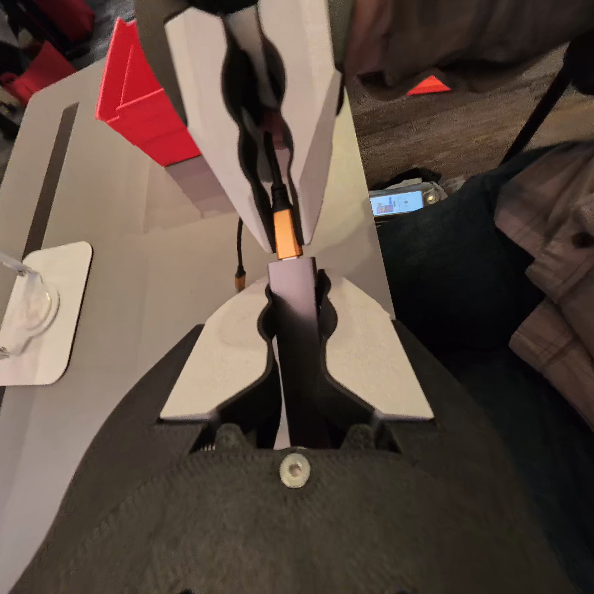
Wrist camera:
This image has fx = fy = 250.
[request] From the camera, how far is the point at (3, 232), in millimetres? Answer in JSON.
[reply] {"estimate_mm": 503}
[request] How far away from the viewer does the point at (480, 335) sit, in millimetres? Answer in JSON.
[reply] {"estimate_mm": 290}
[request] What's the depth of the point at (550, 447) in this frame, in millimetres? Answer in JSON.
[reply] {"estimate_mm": 205}
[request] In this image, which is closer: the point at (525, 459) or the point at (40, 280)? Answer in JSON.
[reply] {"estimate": "point at (525, 459)"}
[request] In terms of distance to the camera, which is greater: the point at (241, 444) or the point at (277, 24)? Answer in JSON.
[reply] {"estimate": "point at (277, 24)"}
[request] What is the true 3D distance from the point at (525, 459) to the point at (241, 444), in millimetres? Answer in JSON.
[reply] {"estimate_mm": 279}
